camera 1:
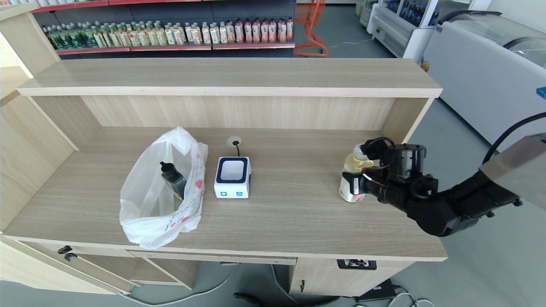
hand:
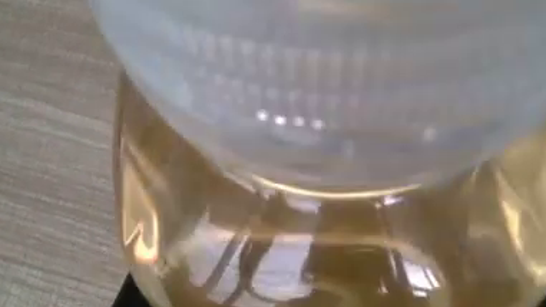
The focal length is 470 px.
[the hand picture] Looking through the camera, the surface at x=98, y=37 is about 22.2 cm away.
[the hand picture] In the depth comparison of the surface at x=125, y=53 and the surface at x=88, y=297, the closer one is the surface at x=88, y=297.
